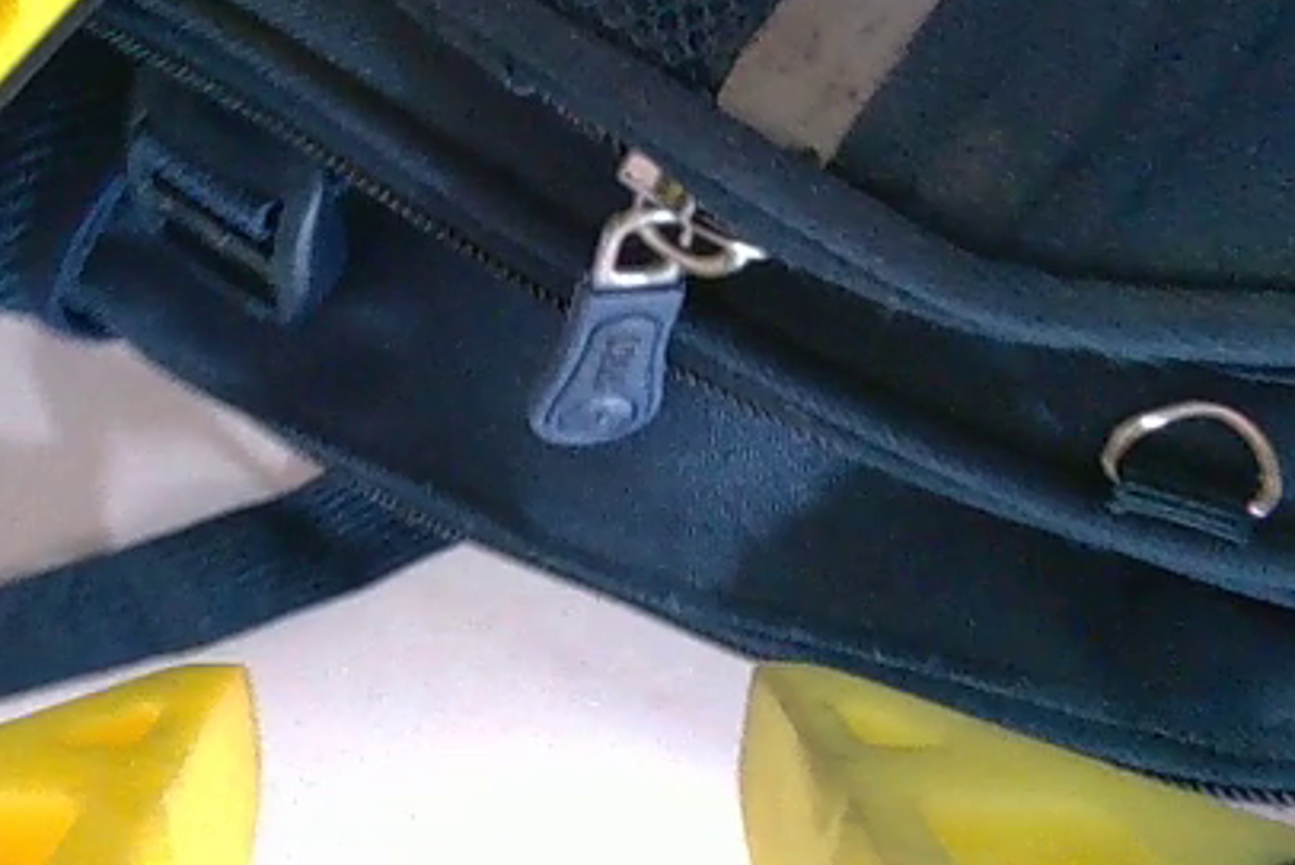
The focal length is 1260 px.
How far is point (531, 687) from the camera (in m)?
0.235
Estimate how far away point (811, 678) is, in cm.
8.7
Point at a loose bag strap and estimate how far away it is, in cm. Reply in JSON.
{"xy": [157, 588], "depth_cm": 25.5}
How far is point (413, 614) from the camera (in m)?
0.242
